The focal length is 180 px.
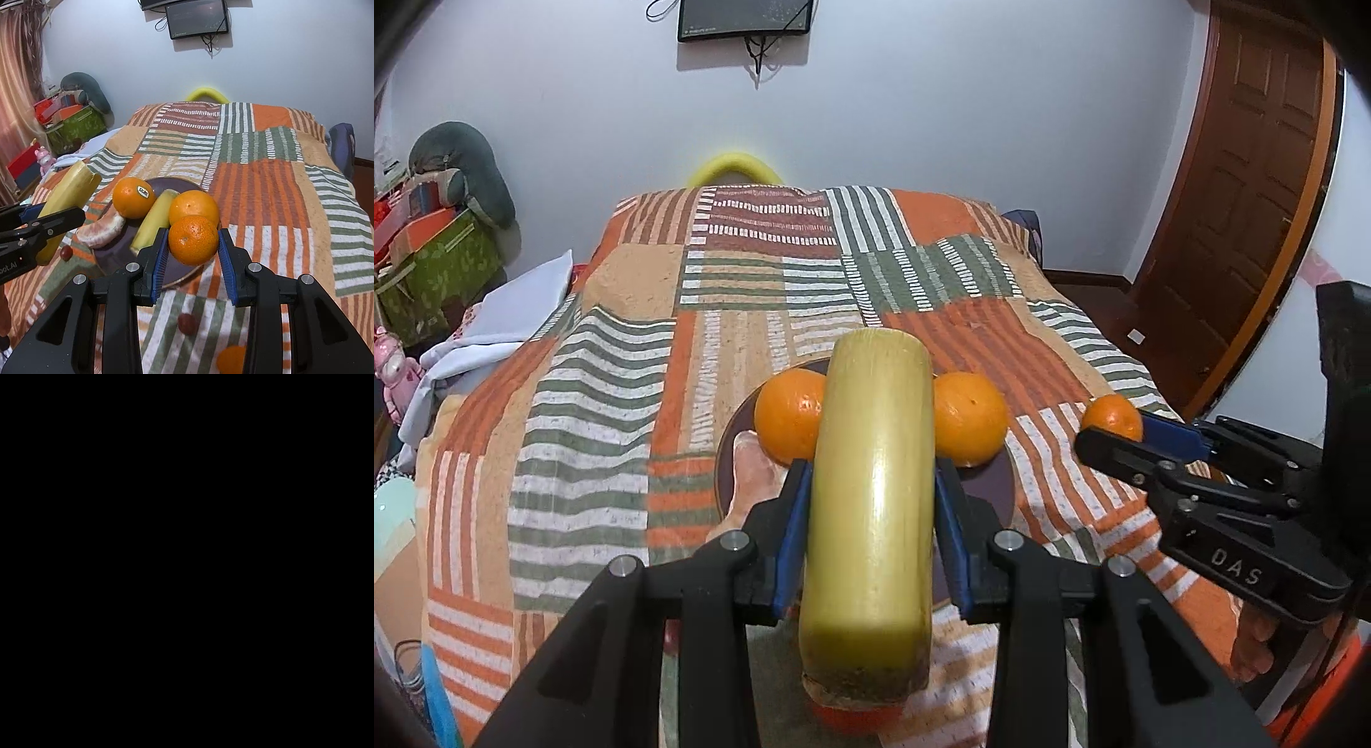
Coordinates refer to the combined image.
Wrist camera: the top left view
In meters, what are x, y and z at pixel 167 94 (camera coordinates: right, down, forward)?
(-0.159, -0.728, 1.262)

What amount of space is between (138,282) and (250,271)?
0.159 ft

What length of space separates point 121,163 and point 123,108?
1.265m

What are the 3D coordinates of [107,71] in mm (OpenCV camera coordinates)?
(-690, -1007, 1190)

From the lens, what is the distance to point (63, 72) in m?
1.228

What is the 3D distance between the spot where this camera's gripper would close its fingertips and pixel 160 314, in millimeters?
118

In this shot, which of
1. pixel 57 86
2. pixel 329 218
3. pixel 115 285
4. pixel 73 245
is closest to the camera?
pixel 115 285

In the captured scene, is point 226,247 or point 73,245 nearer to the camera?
point 226,247

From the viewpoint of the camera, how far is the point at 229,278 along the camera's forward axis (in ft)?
0.236

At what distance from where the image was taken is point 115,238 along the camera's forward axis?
9.92 inches

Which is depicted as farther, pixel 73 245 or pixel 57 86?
pixel 57 86

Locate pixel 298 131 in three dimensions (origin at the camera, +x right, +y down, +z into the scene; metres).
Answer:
(0.290, -0.146, 0.384)

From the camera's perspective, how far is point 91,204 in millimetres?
309

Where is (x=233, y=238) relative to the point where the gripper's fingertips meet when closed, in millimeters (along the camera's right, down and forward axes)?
(56, 30, 97)

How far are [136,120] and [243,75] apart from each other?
0.922 m

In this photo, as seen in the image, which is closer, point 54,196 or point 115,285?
point 115,285

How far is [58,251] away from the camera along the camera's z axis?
244mm

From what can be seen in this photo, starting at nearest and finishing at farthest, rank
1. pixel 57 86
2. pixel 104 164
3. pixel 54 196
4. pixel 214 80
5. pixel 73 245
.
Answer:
pixel 54 196, pixel 73 245, pixel 104 164, pixel 214 80, pixel 57 86

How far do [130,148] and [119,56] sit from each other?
1210 millimetres

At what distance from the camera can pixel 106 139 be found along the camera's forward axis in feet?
2.700

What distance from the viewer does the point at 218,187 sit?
0.325 m

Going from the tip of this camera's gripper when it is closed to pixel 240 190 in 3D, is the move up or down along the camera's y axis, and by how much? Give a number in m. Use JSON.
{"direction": "up", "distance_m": 0.033}

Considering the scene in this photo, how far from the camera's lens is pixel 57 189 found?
131 millimetres

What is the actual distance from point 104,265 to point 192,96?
1.264 meters

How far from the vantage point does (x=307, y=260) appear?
7.12 inches

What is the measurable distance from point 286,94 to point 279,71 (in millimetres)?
183

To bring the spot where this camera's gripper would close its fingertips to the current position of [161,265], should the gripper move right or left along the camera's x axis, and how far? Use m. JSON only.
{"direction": "left", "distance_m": 0.018}
